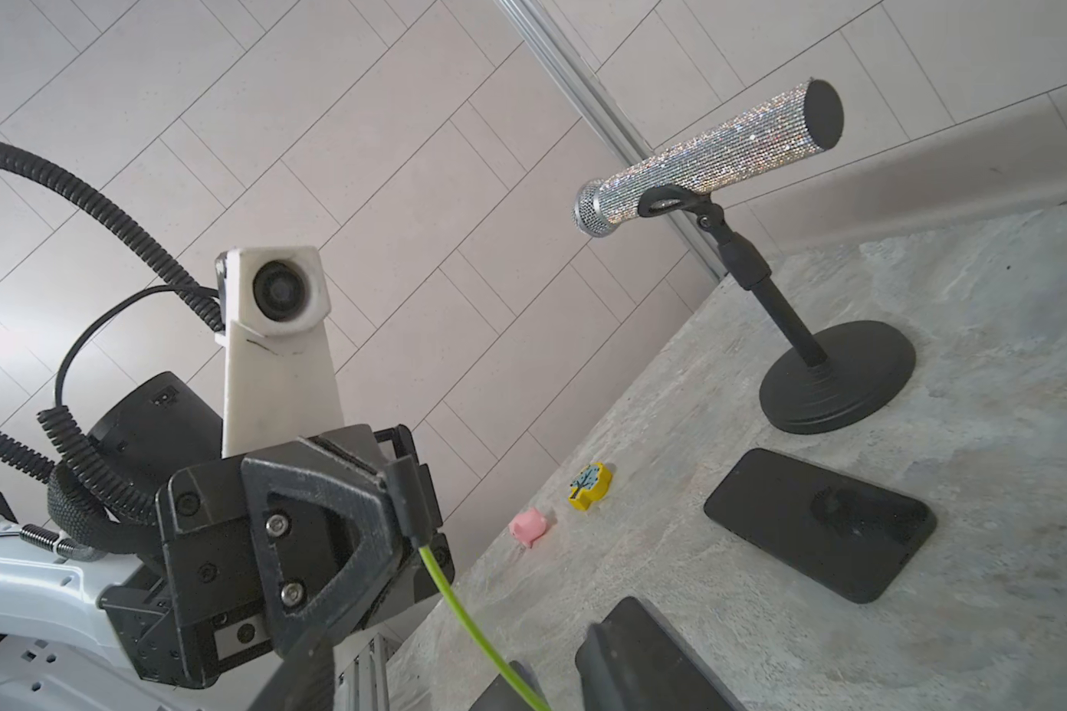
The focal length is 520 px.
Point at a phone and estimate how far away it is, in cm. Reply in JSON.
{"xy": [841, 527], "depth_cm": 33.5}
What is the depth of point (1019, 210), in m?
0.429
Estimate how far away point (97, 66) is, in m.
0.666
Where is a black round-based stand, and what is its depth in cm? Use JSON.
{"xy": [815, 399], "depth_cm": 42.1}
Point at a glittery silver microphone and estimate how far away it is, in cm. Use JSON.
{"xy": [789, 128], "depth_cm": 30.1}
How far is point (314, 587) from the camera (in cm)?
18.3
